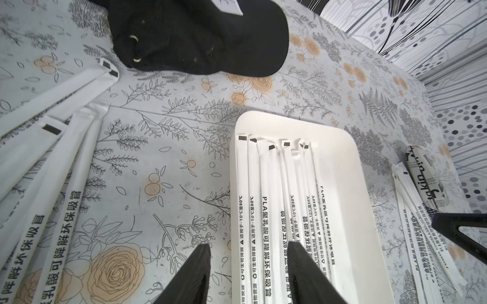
Question: How far left/right must the TCP travel to sit in line with the storage box at (342, 163)?
Answer: Roughly 5.6 inches right for the storage box at (342, 163).

Question: What's the fingertip-to-target distance if the target is the printed tube at (424, 178)?
Answer: Roughly 16.7 inches.

